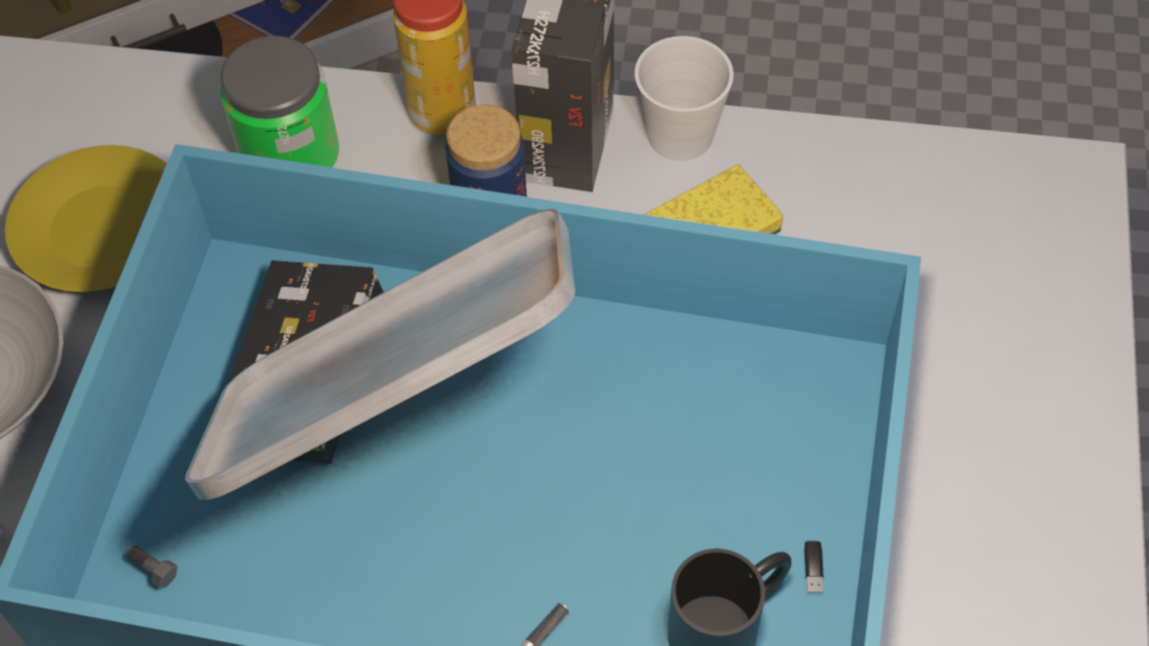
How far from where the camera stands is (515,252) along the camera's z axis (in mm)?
1258

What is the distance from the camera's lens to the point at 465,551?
1284 millimetres

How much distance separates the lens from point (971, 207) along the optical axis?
57.21 inches

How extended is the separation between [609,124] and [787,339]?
0.270 metres

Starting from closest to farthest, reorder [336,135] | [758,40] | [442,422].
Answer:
[442,422], [336,135], [758,40]

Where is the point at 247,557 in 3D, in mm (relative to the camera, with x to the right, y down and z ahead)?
(-251, 180, 1284)

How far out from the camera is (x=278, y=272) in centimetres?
138.0

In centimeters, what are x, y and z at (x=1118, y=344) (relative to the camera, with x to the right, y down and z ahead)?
(44.8, 1.7, 137.7)

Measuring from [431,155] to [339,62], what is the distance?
3.444 ft

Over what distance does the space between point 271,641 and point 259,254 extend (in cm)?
42.0

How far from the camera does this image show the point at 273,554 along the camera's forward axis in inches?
50.60

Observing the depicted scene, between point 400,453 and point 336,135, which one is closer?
point 400,453

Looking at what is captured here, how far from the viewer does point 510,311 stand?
3.724 ft

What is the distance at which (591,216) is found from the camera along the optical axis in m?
1.307

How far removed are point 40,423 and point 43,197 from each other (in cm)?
22.1

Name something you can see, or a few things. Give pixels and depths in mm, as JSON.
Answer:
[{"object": "plug", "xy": [813, 567], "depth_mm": 1264}, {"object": "box", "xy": [564, 89], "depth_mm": 1357}]

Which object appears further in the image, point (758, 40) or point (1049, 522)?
point (758, 40)

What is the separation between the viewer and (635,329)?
4.556 ft
